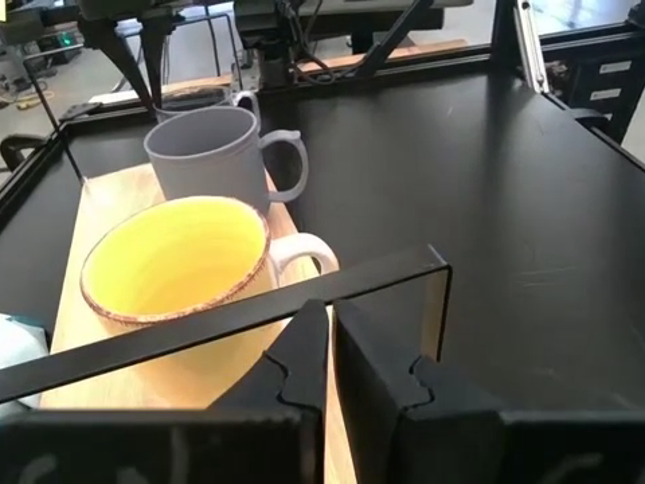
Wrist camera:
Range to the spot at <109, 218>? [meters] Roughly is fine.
Maybe 0.41m.
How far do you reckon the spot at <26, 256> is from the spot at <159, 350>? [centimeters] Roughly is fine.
About 45cm.
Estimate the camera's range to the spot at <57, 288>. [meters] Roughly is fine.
About 0.41m.
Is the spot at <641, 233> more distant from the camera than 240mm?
Yep.
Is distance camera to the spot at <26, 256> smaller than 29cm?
Nope.
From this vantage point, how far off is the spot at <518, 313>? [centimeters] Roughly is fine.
Roughly 34cm.
